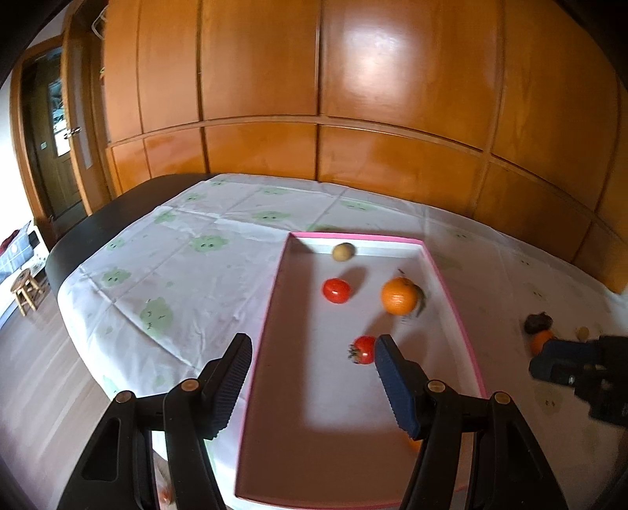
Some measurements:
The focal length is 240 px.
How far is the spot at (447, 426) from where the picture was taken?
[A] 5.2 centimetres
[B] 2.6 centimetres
[A] 5.2 centimetres
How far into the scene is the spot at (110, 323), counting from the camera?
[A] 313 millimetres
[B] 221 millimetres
[B] 221 millimetres
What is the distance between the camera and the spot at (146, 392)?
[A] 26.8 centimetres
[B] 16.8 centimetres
[B] 16.8 centimetres
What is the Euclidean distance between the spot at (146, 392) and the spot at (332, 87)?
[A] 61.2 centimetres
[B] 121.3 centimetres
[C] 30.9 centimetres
[A] 61.2 centimetres
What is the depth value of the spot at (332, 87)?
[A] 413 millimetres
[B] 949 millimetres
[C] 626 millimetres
[A] 413 millimetres
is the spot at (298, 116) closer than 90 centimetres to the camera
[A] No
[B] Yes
[B] Yes
